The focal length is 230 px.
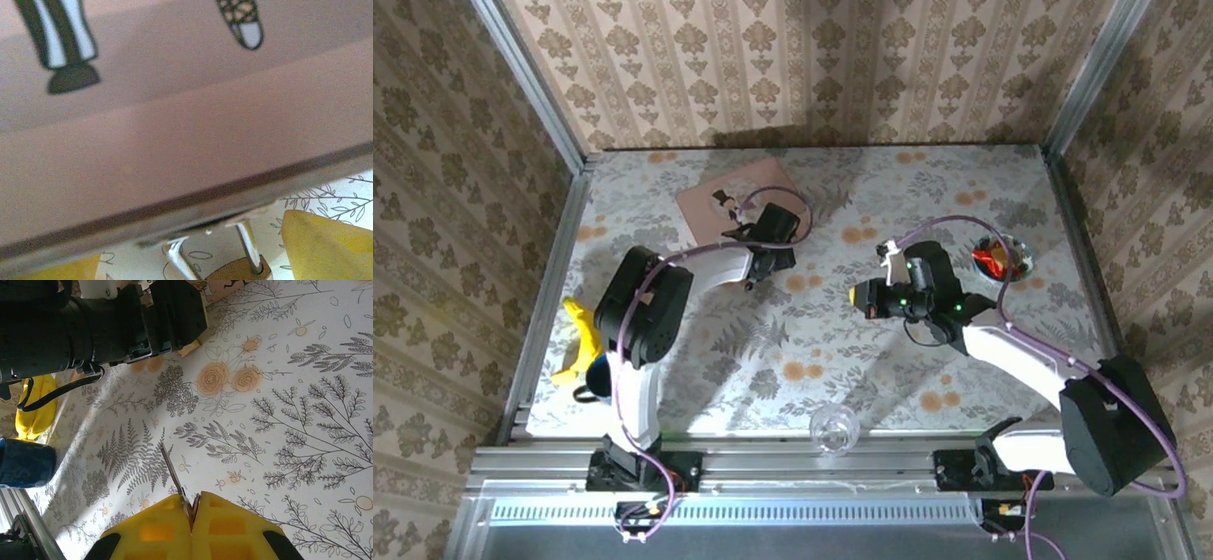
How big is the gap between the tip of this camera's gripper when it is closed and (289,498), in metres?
0.12

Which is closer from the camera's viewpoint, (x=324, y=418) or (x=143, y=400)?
(x=324, y=418)

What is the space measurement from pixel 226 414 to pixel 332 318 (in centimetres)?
12.5

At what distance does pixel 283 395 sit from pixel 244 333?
86 mm

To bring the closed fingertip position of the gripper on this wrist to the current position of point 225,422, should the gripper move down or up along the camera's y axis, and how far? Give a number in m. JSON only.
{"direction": "up", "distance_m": 0.033}

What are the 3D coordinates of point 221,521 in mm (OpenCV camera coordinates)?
(10, 32, 71)

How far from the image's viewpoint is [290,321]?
216 mm

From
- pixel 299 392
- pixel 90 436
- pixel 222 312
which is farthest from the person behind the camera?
pixel 90 436

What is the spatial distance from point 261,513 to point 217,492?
1.76 inches

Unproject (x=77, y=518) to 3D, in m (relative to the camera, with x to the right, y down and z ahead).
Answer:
(-0.172, 0.152, 0.349)

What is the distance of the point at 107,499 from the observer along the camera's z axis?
31.5 centimetres

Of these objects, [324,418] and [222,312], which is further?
[222,312]

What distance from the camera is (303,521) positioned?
169 mm

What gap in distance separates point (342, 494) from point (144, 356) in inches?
7.65

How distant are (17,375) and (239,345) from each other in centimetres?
20.1

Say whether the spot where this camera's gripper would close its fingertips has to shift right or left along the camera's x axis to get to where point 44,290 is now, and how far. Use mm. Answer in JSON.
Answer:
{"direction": "left", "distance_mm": 88}

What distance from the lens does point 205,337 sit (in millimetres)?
278

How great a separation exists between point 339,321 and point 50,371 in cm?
23.8

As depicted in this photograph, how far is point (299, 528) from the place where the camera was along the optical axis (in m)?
0.17

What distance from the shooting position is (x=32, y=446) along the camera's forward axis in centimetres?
41.8

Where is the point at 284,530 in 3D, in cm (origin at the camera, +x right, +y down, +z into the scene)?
(7.5, 8.6, 17.5)

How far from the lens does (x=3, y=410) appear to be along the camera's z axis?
590mm

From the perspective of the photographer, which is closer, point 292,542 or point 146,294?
point 292,542

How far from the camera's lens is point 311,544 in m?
0.16

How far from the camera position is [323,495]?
166mm

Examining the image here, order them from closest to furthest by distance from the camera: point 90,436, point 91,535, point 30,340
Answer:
point 30,340
point 91,535
point 90,436

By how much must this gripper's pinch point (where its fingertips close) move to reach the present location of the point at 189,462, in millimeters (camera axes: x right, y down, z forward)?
(0, 10, 153)
